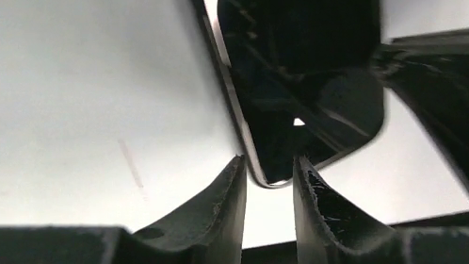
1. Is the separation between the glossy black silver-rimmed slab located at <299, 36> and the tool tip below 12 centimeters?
Yes.
